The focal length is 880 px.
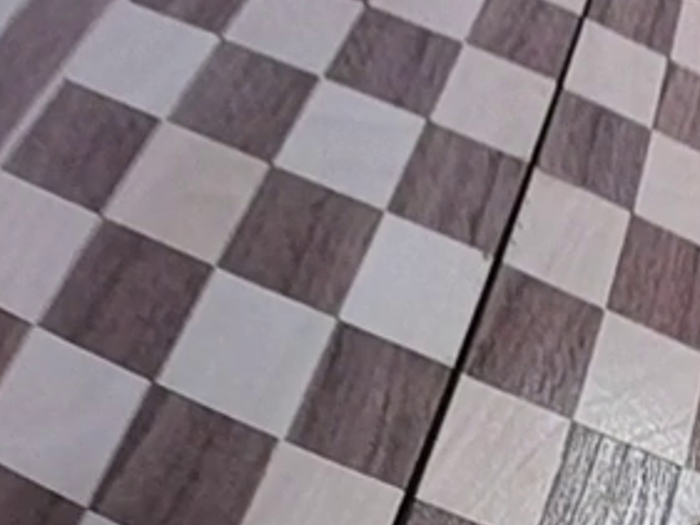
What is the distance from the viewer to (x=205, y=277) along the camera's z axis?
0.196m

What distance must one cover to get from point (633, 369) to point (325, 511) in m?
0.081

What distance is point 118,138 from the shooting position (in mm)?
210

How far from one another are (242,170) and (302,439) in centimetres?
6.8

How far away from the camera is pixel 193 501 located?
17.3cm

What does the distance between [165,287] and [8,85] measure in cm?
7.2

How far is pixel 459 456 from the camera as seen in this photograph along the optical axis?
0.607ft

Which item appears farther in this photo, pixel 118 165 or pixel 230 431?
pixel 118 165

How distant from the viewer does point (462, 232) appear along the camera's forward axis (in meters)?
0.211

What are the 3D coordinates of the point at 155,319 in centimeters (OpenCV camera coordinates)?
(-4.3, 1.3, 19.0)

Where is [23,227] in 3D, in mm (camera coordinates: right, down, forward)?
(-76, -8, 196)

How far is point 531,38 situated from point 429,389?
112 mm

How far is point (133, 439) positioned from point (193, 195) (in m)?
0.060

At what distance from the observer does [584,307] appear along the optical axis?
20.7cm

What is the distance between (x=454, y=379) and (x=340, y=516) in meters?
0.040

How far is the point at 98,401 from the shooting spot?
0.590 feet

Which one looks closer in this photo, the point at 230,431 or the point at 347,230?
the point at 230,431

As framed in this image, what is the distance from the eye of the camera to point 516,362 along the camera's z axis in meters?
0.197

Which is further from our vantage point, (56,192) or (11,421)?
(56,192)

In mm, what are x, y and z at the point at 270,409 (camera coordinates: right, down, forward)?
(-17, 31, 184)

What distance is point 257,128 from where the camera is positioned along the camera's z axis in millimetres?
217
